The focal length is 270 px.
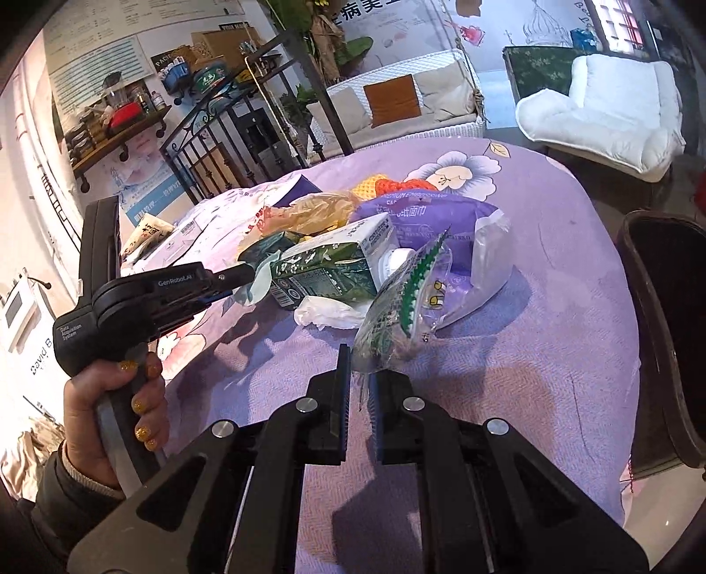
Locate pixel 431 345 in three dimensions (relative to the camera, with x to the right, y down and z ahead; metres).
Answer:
(0.043, 0.035, 0.155)

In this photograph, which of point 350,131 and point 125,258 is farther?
point 350,131

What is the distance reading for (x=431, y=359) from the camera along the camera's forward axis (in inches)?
5.81

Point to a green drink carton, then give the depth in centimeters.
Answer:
[327, 265], 17.8 centimeters

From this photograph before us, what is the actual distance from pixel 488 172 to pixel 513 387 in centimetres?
27.5

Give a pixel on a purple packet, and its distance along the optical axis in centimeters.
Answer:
(424, 221), 16.6 centimeters

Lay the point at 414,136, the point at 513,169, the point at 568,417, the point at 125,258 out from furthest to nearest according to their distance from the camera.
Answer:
the point at 414,136 > the point at 125,258 > the point at 513,169 > the point at 568,417

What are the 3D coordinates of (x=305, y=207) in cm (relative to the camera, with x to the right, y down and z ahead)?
(-5.5, -8.0, 26.6)

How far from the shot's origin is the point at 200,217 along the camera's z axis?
2.789 feet

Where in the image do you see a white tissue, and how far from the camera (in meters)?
(327, 311), 0.179 meters

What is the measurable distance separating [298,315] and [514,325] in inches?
5.75

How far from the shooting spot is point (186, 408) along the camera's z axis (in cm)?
18.9

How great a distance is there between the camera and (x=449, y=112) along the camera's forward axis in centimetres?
112.3

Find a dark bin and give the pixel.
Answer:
(662,336)

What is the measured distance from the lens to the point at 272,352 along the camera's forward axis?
0.205 meters

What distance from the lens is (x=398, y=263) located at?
0.163 metres

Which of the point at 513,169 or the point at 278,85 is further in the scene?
the point at 278,85

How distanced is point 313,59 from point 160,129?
4.576 ft

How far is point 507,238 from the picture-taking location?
0.132 meters

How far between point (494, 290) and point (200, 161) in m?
1.676

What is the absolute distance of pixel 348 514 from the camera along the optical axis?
0.097m
